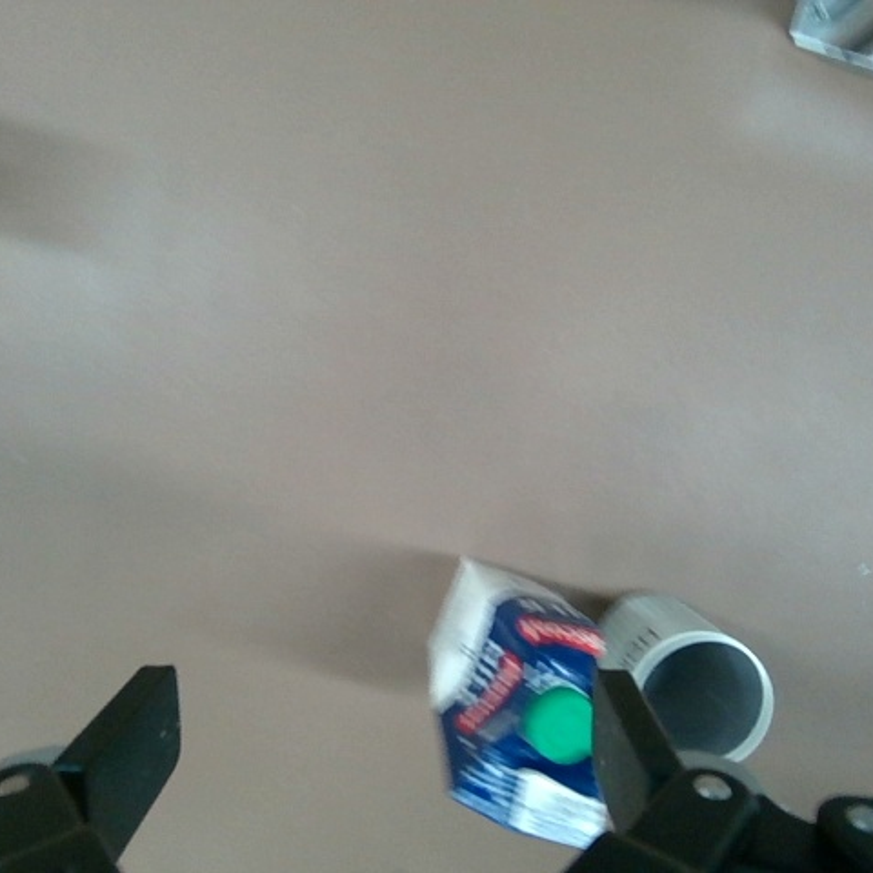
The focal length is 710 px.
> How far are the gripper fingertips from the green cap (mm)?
169 millimetres.
